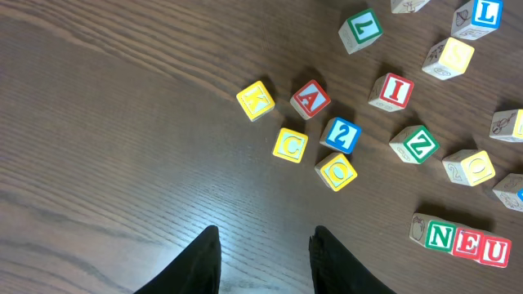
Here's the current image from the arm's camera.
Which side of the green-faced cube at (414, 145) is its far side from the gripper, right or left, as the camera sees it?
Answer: Right
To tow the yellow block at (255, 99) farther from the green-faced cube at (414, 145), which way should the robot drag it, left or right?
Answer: Left
